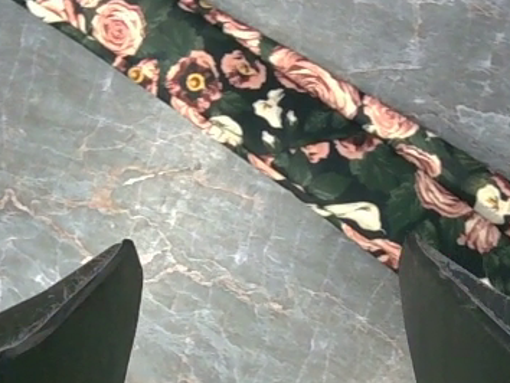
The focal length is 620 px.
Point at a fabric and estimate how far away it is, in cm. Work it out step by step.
Position in the image: (382, 177)
Opposite edges: (257, 168), (320, 67)
Size in pixels = √((320 - 257)² + (168 - 67)²) = 119 px
True size ≈ 4.6 cm
Distance from the camera = focal length × true size / size in pixels = 620 × 4.6 / 119 = 24.0 cm
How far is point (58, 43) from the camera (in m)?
0.267
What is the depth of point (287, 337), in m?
0.253
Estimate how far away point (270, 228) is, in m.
0.252
